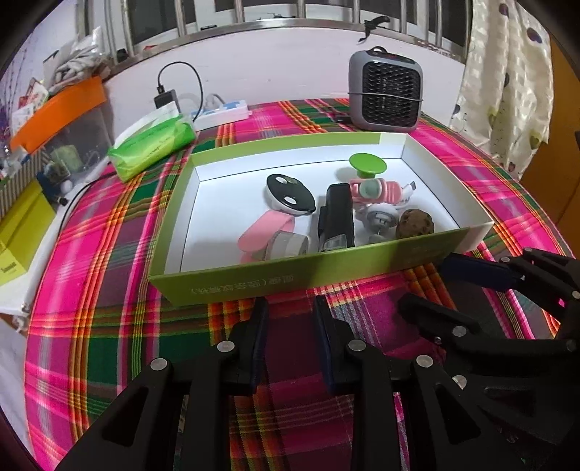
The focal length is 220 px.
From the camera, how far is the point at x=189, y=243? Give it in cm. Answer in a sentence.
The point at x=189, y=243 sits 16.4 cm from the camera.
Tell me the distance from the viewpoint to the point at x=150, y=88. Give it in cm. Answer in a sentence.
The point at x=150, y=88 has a depth from the camera of 36.1 cm.
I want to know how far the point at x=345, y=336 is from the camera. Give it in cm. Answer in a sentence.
The scene depth at the point at x=345, y=336 is 8.5 cm.
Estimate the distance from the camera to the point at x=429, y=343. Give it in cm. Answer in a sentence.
Relative to the camera, the point at x=429, y=343 sits at a depth of 10.6 cm.
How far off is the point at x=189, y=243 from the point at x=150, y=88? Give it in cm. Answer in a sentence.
The Euclidean distance from the point at x=150, y=88 to the point at x=189, y=243 measures 50.1 cm.
